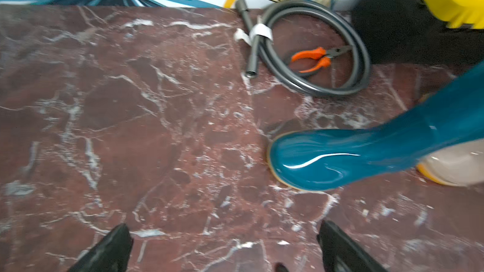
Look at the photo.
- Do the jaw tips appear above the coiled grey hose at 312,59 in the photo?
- No.
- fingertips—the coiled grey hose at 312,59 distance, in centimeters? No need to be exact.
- 39 cm.
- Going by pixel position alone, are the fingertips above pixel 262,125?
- No.
